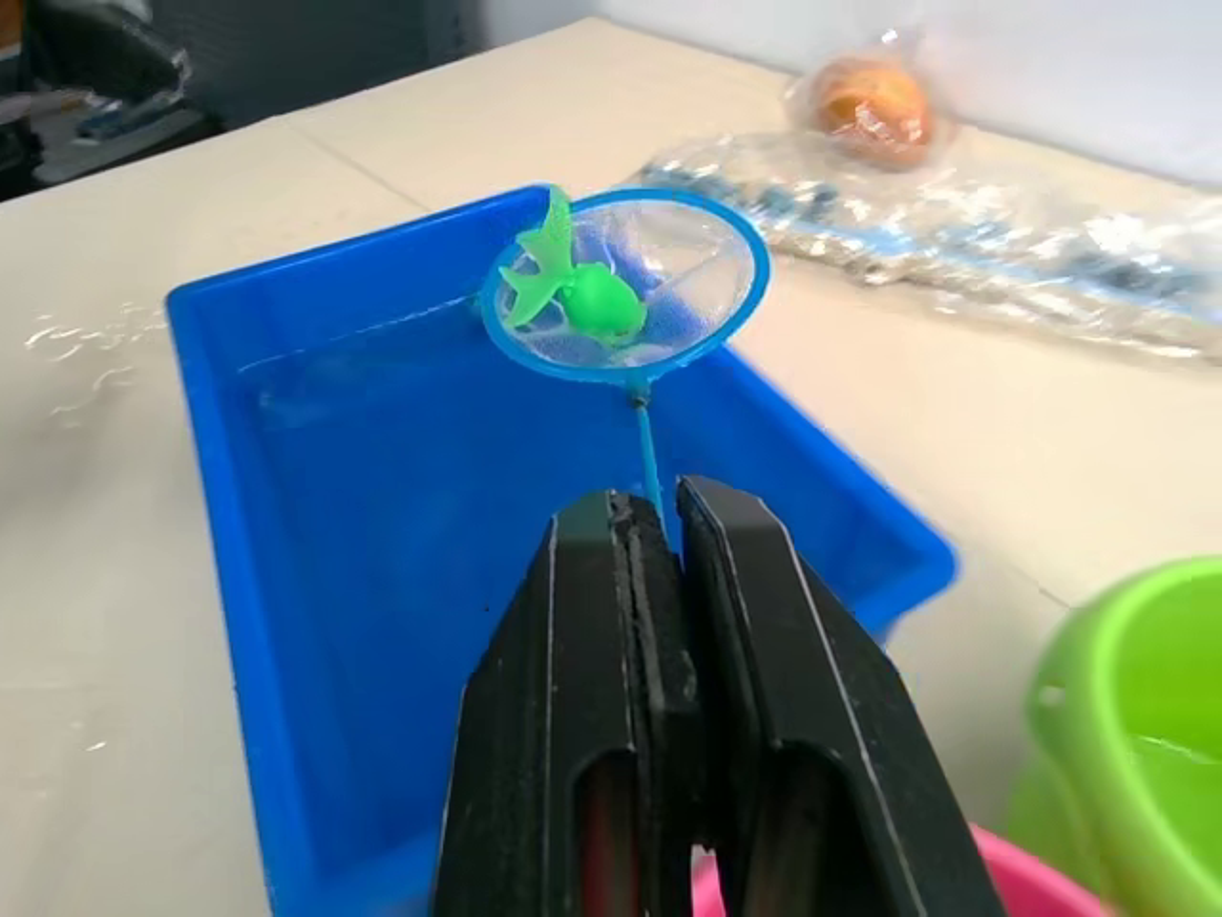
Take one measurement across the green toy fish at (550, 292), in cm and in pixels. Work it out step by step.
Real span ≈ 2.6 cm
Edges: (507, 324), (592, 262)
Span in the image = √((592 - 507)² + (324 - 262)²) = 105 px
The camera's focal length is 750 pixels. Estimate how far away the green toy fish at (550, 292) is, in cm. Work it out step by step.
Distance from the camera = focal length × real span / span in the image = 750 × 2.6 / 105 = 18.6 cm
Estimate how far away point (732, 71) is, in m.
0.677
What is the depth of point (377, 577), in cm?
29.2
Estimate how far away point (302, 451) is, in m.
0.350
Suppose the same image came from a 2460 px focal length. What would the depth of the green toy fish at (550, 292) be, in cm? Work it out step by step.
Distance from the camera = focal length × real span / span in the image = 2460 × 2.6 / 105 = 60.9 cm
